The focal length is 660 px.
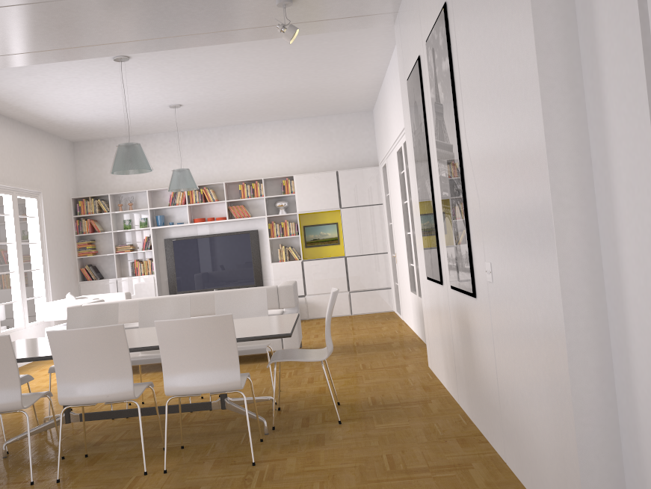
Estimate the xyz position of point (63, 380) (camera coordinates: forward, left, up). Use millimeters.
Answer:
(4027, 1603, -836)

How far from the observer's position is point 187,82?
27.7 feet

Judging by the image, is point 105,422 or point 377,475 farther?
point 105,422

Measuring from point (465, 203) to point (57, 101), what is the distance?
6.64 metres

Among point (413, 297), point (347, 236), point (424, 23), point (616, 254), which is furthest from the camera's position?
point (347, 236)

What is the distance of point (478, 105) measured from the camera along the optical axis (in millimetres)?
3451

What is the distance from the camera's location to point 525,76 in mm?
2658

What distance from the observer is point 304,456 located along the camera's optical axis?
4.09m

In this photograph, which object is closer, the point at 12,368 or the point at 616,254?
the point at 616,254

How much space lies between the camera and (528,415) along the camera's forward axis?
312cm

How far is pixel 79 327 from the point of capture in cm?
595

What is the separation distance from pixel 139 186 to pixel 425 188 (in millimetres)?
7541

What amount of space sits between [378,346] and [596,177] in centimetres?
560

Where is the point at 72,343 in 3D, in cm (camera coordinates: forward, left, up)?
(395, 152, -60)

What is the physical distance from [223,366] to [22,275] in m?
6.42

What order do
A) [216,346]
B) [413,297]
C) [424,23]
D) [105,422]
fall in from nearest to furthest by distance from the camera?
[216,346]
[424,23]
[105,422]
[413,297]

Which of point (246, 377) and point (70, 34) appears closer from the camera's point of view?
point (246, 377)

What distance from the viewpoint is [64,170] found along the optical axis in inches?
439

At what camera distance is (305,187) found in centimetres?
1129

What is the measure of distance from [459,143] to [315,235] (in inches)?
302

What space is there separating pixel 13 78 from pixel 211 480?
5686mm

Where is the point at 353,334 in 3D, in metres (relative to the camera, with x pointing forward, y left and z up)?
(9.05, -0.38, -1.22)

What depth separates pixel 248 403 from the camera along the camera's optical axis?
202 inches
